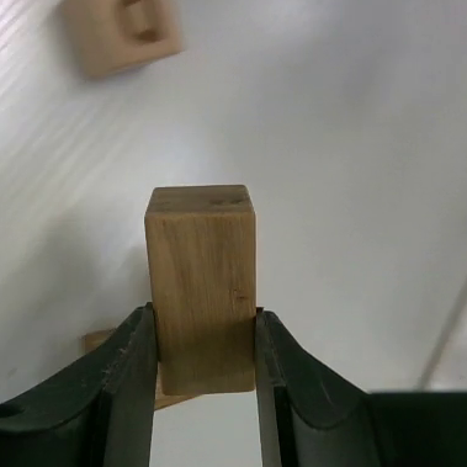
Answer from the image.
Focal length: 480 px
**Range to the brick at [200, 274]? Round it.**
14 cm

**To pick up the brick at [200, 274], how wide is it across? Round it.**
3 cm

